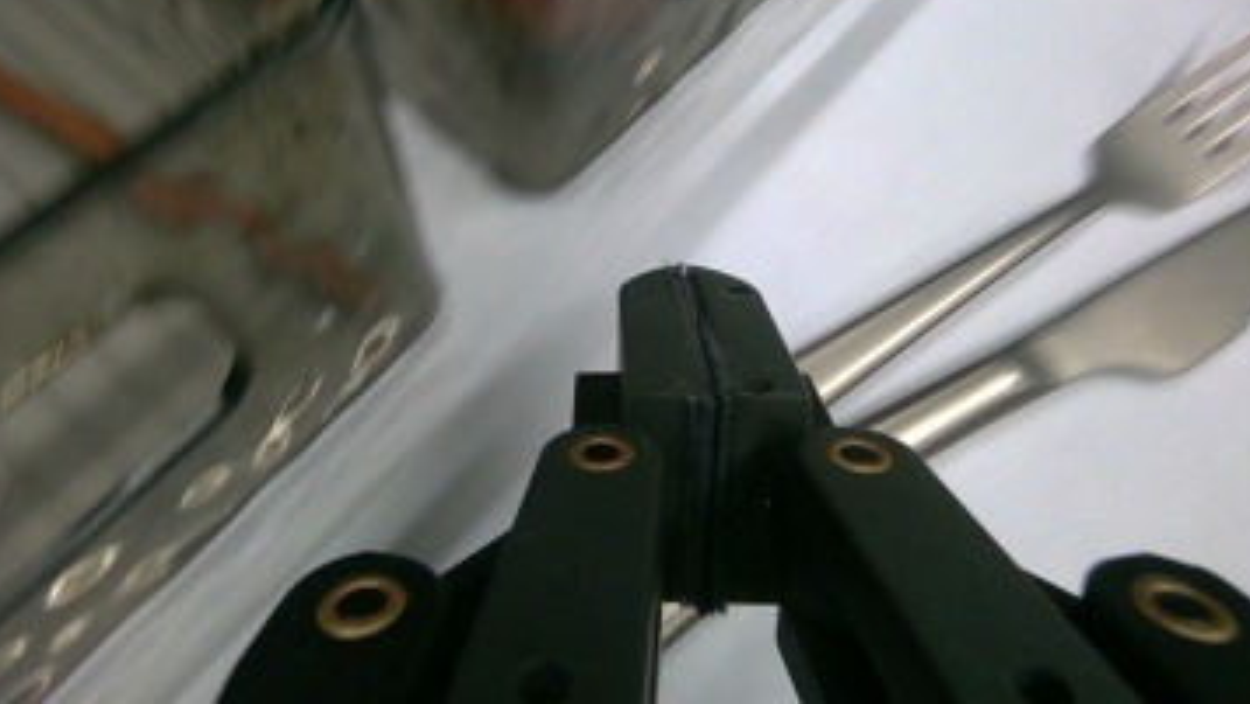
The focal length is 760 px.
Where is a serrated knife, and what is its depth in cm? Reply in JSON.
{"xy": [1164, 316], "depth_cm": 15.2}
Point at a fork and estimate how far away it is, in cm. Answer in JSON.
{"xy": [1192, 134], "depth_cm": 17.7}
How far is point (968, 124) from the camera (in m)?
0.174
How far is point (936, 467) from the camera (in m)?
0.138
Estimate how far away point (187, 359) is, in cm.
13.8
